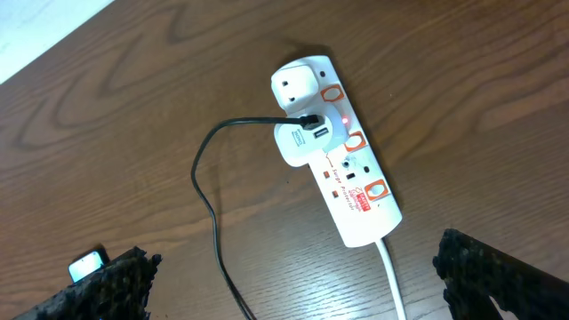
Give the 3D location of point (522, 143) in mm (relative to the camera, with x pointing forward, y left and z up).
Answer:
(277, -234, 15)

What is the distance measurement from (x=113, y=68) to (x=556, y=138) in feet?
1.737

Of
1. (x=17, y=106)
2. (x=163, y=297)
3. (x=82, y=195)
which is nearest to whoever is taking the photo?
(x=163, y=297)

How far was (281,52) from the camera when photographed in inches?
13.26

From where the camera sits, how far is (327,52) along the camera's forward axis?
323mm

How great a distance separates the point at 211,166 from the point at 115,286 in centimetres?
29.6

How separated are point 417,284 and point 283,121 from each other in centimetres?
22.7

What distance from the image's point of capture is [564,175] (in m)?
0.269

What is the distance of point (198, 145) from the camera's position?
0.374 m

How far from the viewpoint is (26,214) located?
47.3 cm

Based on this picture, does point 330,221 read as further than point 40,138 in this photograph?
No

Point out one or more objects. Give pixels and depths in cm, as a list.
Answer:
- socket [356,190]: 29.6 cm
- white adapter [302,143]: 27.6 cm

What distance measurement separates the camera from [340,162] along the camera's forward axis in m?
0.299

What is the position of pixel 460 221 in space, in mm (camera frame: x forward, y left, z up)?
(294, -183, -65)

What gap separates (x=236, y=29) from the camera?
13.83 inches

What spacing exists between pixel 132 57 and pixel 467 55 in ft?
1.348

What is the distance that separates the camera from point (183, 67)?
0.375 m

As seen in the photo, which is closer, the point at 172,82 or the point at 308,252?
the point at 308,252
